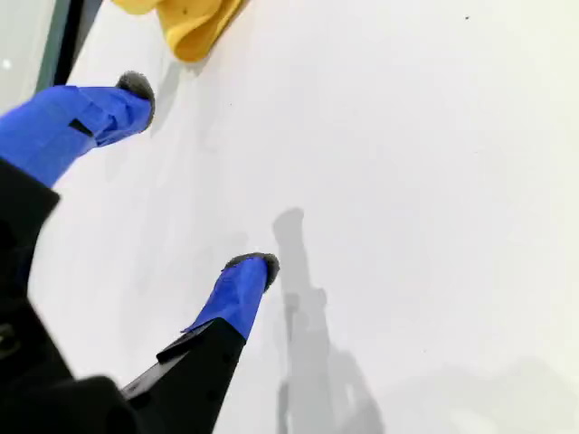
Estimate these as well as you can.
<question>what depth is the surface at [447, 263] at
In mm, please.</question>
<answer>134 millimeters</answer>
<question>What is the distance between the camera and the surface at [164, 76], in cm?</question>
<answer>31.8 centimeters</answer>
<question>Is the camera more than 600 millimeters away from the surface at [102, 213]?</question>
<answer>no</answer>
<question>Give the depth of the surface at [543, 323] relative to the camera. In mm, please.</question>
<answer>113 millimeters</answer>
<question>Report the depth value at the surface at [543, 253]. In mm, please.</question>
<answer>115 millimeters</answer>
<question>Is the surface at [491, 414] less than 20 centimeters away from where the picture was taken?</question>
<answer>yes</answer>
